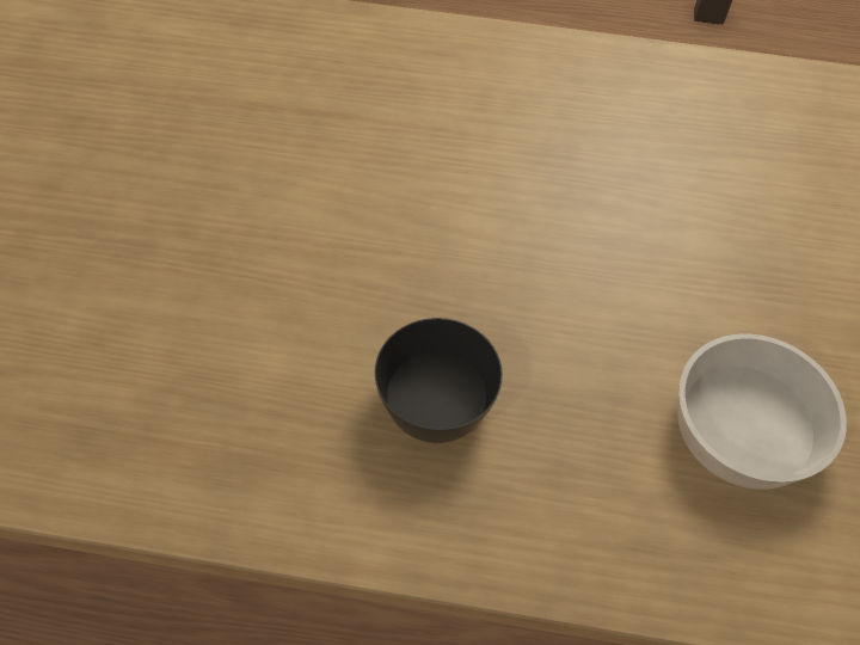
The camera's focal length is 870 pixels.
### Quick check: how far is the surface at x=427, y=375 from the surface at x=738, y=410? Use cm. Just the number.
28

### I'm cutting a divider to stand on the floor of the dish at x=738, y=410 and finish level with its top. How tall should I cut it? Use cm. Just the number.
4

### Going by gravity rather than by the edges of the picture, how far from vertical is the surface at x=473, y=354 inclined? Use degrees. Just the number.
13

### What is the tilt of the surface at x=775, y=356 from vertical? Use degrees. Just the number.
13

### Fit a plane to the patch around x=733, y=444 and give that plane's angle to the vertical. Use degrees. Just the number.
90

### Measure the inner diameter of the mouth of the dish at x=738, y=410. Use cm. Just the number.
13

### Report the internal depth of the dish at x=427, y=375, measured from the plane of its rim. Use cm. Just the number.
4

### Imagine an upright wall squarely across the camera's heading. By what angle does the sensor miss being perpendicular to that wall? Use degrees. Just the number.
33

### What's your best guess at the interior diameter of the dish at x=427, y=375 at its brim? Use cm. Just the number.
11

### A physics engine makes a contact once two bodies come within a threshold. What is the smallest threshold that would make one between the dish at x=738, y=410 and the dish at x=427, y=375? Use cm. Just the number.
15

